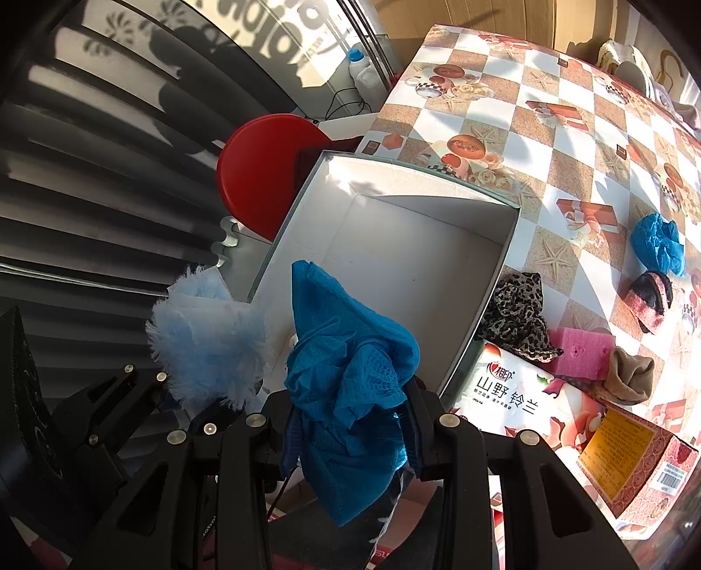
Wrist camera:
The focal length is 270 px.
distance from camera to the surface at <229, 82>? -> Approximately 72.4 centimetres
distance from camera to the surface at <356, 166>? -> Approximately 26.4 centimetres
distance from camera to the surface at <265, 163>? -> Approximately 56.9 centimetres
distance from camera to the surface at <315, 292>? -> Approximately 10.7 centimetres
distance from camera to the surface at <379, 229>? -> Approximately 32.6 centimetres
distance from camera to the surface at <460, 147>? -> Approximately 30.0 centimetres
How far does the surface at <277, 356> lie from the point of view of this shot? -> Approximately 34.7 centimetres
